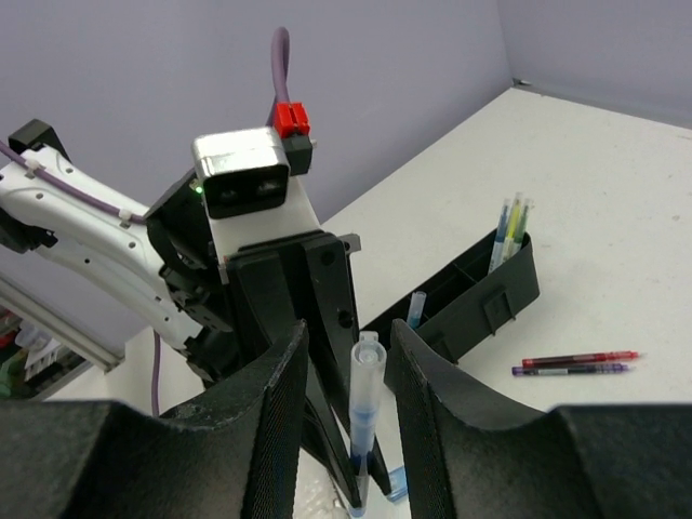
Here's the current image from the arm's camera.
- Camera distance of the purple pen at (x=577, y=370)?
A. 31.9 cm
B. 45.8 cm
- B
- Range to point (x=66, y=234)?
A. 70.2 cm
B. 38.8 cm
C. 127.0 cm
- B
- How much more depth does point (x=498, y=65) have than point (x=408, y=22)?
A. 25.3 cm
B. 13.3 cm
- B
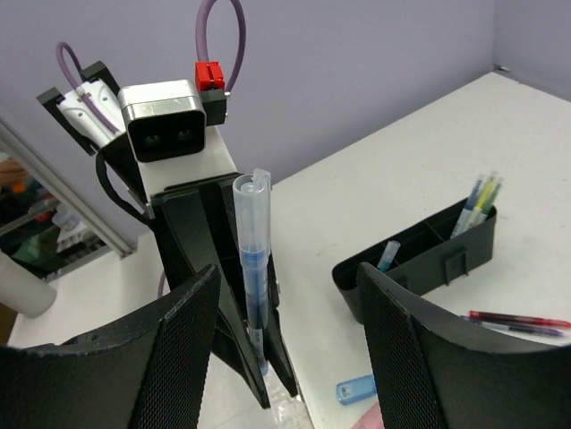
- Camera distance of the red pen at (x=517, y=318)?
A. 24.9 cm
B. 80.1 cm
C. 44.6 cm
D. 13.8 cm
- C
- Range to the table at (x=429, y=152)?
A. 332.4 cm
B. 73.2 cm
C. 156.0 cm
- B
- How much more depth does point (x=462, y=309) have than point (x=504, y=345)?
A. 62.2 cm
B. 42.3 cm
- B
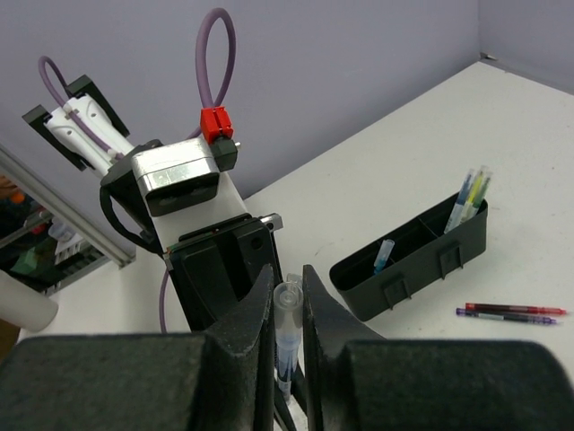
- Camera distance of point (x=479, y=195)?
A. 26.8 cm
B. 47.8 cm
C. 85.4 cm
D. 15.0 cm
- B
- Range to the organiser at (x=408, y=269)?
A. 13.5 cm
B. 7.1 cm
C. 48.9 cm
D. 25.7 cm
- C
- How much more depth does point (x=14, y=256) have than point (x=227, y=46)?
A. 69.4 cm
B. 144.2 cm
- A
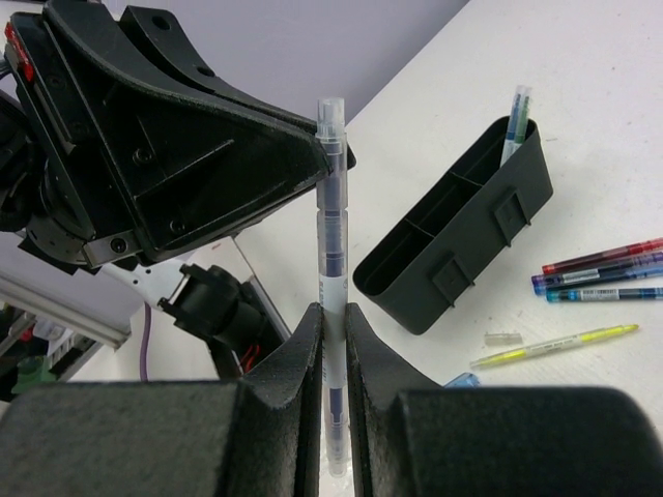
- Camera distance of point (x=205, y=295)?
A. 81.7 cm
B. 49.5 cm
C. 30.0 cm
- B
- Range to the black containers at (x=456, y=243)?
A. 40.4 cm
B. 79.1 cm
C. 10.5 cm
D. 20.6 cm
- A
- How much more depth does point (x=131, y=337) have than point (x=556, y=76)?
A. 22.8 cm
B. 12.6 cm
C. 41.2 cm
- A
